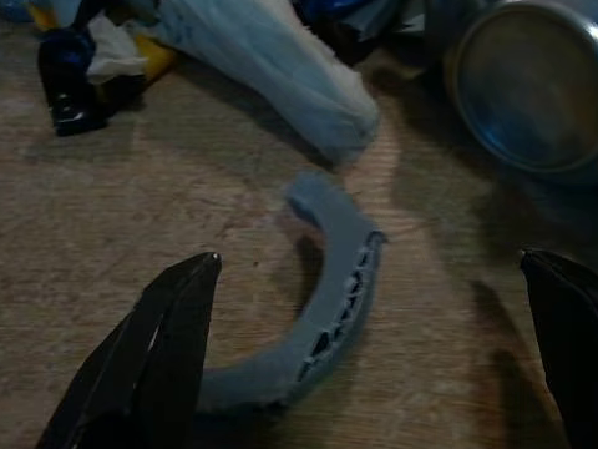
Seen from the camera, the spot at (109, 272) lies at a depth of 0.133 meters.
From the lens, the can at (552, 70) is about 0.112 meters away.
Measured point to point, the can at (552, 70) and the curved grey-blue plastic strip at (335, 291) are 0.071 meters apart.
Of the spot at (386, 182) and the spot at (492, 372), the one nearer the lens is the spot at (492, 372).
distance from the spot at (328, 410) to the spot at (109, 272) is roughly 0.065 meters
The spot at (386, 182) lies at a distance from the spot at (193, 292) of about 0.071 meters.
